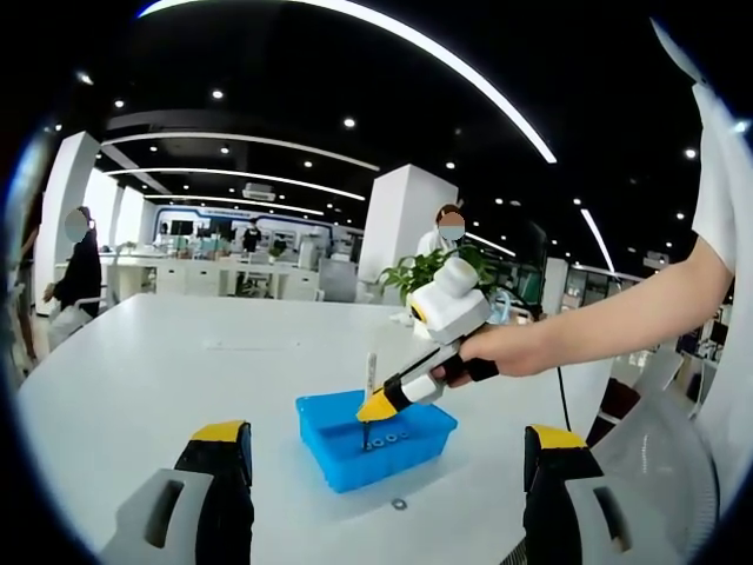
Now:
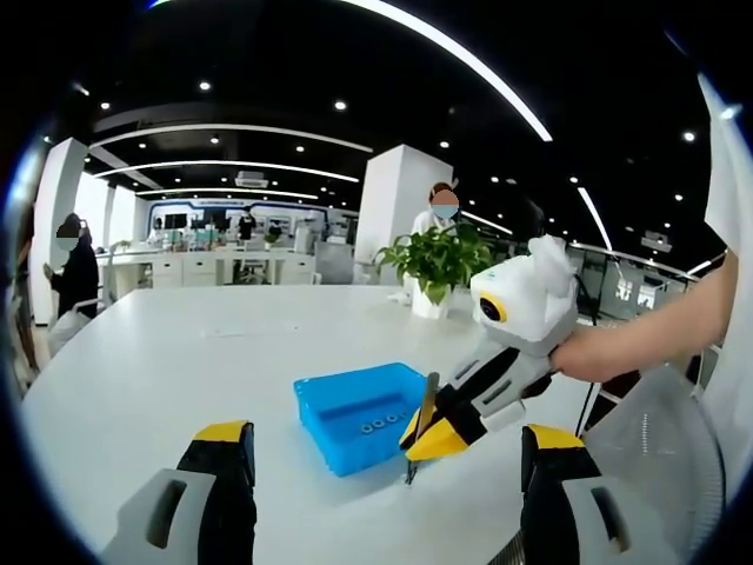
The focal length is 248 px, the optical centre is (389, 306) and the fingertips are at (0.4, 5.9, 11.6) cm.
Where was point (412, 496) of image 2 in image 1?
[411, 512]
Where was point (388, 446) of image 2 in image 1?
[389, 464]
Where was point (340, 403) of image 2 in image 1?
[341, 421]
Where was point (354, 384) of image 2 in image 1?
[355, 403]
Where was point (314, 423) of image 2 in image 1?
[315, 440]
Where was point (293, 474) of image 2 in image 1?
[293, 489]
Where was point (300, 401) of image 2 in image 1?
[301, 418]
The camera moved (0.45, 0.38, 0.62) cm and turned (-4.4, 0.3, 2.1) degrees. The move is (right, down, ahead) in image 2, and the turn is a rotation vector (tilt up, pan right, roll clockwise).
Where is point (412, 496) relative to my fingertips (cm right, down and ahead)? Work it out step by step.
Match in image 1: (411, 512)
Lens distortion: too large to triangulate
Depth by eye ≈ 19.0 cm
Right of the camera ≈ 2.2 cm
Down from the camera ≈ 18.5 cm
Offset = (right, down, depth) - fingertips = (2.2, 18.5, 19.0) - (0.4, 5.9, 11.6) = (1.8, 12.6, 7.4) cm
Would closing now pinch that exact spot? no
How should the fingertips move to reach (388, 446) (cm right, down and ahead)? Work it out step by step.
Match in image 1: (389, 464)
Lens distortion: too large to triangulate
Depth by eye ≈ 22.9 cm
Right of the camera ≈ -0.1 cm
Down from the camera ≈ 14.5 cm
Offset = (right, down, depth) - fingertips = (-0.1, 14.5, 22.9) - (0.4, 5.9, 11.6) = (-0.5, 8.6, 11.3) cm
Would closing now pinch that exact spot? no
